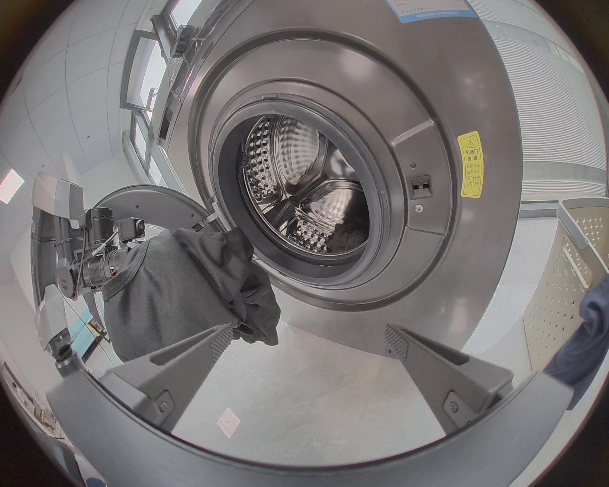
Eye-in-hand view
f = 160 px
The spot at (417, 214) lies at roughly 14 cm from the camera.
Of the two, the spot at (351, 137) and the spot at (293, 156), the farther is the spot at (293, 156).
The direct distance between the spot at (425, 249) and the spot at (387, 271) works out to 6 cm.
Along the camera's viewing axis, the spot at (425, 249) is 16 cm out.
